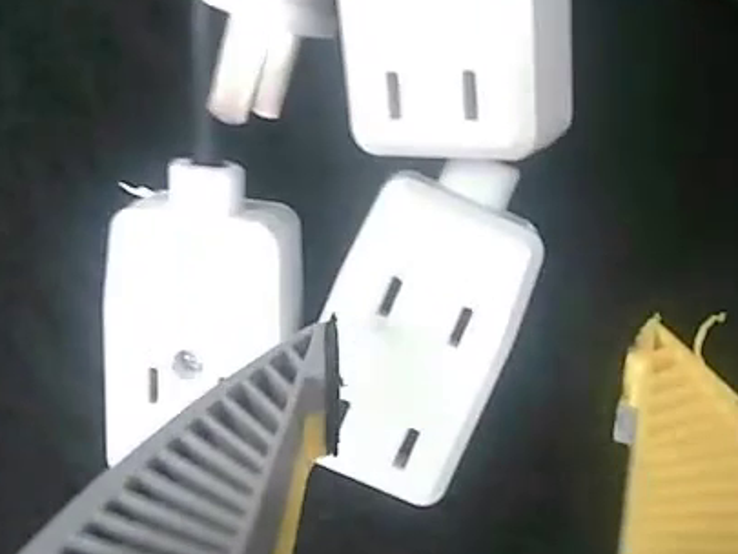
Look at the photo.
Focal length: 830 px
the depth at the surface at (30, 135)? 15.4 cm
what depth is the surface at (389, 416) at 13.1 cm
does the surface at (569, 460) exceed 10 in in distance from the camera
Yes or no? No
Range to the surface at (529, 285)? 12.3 cm
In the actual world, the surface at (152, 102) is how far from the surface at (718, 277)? 10.2 cm
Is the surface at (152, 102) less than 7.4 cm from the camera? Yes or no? No
